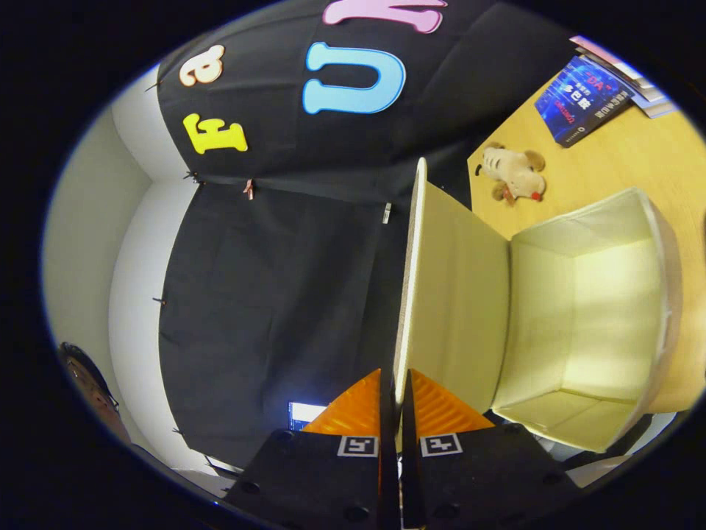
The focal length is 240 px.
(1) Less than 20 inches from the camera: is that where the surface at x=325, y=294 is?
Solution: no
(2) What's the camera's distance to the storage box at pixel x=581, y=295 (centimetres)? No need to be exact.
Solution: 24 centimetres
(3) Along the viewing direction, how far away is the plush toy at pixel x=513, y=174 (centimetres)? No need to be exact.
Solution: 41 centimetres
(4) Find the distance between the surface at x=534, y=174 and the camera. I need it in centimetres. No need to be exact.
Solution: 36 centimetres
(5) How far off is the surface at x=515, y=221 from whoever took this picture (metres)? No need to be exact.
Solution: 0.47 metres
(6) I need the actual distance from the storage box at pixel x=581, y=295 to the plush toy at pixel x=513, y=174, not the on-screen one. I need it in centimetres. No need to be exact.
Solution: 33 centimetres
